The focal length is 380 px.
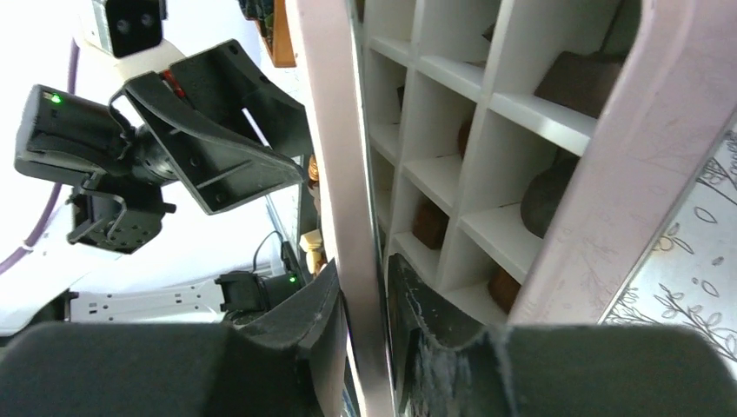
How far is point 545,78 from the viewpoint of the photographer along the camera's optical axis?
0.377ft

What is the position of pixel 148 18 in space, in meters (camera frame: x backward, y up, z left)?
(-0.254, 0.133, 0.153)

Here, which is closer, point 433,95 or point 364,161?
point 364,161

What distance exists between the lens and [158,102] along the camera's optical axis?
0.764ft

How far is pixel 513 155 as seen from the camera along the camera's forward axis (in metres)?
0.13

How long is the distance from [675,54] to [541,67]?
47 millimetres

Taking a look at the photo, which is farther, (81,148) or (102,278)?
(102,278)

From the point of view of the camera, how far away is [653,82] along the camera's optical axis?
0.235 feet

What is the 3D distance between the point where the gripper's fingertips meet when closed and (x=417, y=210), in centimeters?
4.8

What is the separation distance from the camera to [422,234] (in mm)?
189

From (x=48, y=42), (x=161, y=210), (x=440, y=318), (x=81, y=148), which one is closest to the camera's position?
(x=440, y=318)

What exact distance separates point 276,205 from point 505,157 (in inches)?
28.31

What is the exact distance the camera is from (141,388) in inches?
1.19

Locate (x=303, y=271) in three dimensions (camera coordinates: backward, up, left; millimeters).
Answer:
(-653, -102, 119)

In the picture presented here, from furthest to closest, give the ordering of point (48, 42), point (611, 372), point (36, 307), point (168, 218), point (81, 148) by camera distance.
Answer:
point (168, 218) → point (48, 42) → point (36, 307) → point (81, 148) → point (611, 372)

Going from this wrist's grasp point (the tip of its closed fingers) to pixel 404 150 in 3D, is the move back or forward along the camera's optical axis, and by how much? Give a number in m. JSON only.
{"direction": "forward", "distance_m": 0.021}

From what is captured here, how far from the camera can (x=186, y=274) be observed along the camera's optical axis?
95.3cm

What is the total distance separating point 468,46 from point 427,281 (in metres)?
0.10

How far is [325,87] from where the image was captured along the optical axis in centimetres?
8.0

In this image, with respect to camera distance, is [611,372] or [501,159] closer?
[611,372]

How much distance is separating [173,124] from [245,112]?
0.08 metres

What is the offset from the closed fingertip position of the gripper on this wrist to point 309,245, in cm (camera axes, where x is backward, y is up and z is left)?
(-36.0, -2.6, 8.3)

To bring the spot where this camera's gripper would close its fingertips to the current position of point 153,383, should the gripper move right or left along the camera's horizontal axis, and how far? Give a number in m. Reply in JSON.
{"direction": "left", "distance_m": 0.017}

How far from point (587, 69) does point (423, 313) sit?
8.3 cm

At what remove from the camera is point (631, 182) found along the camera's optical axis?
0.280 feet

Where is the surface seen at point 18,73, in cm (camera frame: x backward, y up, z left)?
(-58.4, 21.9, 55.4)

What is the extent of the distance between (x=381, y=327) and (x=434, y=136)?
94 millimetres
